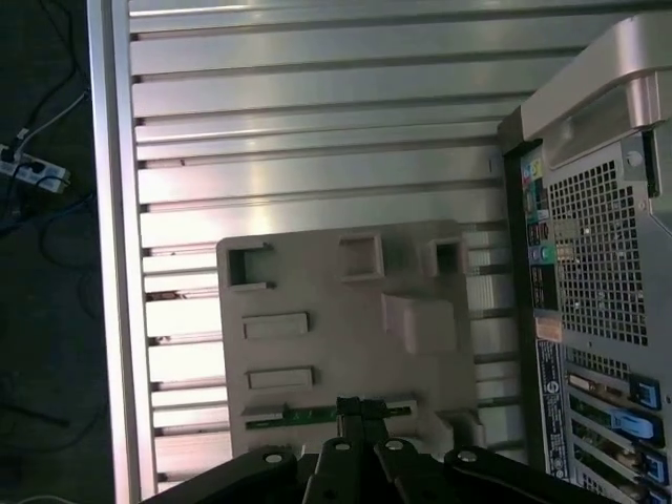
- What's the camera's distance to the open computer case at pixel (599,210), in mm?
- The z-distance from the camera to the open computer case at pixel (599,210) is 268 mm.
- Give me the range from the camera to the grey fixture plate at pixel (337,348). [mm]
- Measured from the camera, the grey fixture plate at pixel (337,348) is 362 mm away.
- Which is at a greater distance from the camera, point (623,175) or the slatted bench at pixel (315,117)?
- Between point (623,175) and the slatted bench at pixel (315,117), the greater distance from the camera belongs to the slatted bench at pixel (315,117).
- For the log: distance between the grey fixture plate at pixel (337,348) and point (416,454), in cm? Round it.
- The distance separating the grey fixture plate at pixel (337,348) and point (416,454) is roughly 25 cm.
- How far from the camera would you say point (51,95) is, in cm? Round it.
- From where the picture was taken, point (51,95) is about 121 cm away.
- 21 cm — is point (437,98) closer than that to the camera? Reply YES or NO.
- NO
